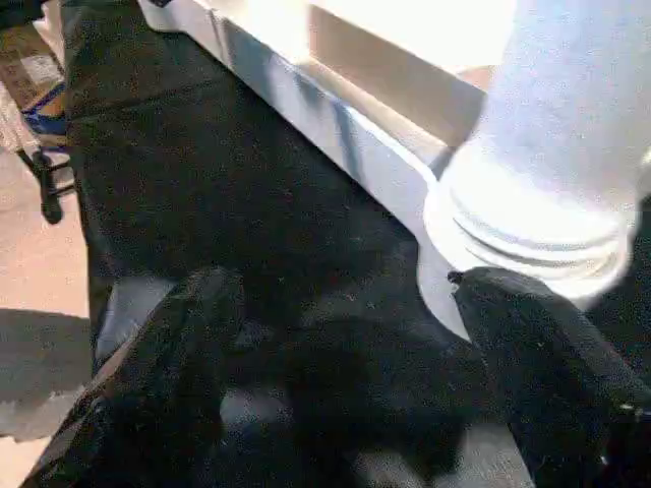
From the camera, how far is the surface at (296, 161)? The distance from the camera to the surface at (296, 161) comes out to 22.3 cm.
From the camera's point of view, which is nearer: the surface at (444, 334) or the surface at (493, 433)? Between the surface at (444, 334) and the surface at (493, 433), the one closer to the camera is the surface at (493, 433).
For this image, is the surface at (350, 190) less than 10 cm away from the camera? No
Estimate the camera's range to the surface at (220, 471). In this image, the depth of the surface at (220, 471) is roughly 12.5 cm.
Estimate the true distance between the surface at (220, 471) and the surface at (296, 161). The real-world distance between the surface at (220, 471) and the surface at (296, 161) is approximately 15.5 cm.
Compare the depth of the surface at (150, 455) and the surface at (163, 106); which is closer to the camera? Comparing the surface at (150, 455) and the surface at (163, 106), the smaller distance from the camera belongs to the surface at (150, 455).
